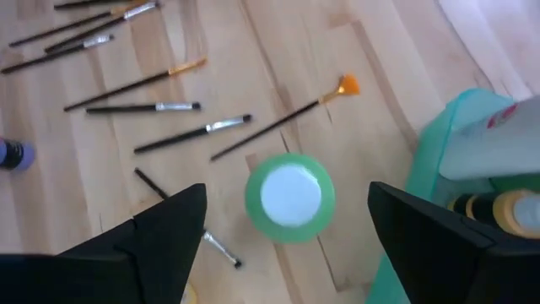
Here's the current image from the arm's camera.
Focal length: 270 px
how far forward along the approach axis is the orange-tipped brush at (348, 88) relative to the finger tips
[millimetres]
Approximately 207 mm
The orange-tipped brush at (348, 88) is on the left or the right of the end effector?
Right
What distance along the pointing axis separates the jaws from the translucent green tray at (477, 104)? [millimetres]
Approximately 128 mm
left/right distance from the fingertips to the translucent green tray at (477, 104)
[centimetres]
Right by 16.2 cm
